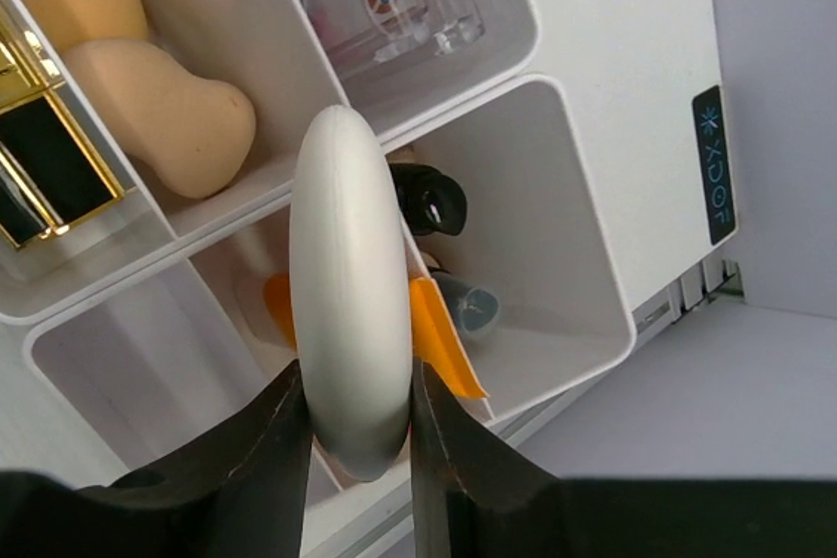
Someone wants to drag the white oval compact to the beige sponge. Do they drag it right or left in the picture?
left
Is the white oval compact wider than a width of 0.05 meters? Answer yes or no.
no
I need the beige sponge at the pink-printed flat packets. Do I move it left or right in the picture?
right
